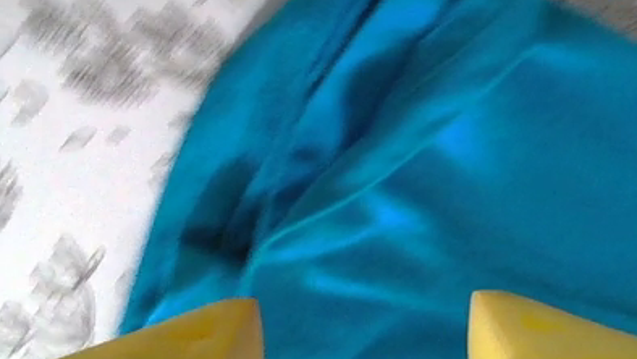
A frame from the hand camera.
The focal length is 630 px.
In the approach direction, what's the distance between the fingertips and the blue cloth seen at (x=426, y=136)?
Answer: ~5.5 centimetres
What direction, left or right, puts the gripper in line with the blue cloth?
Answer: right
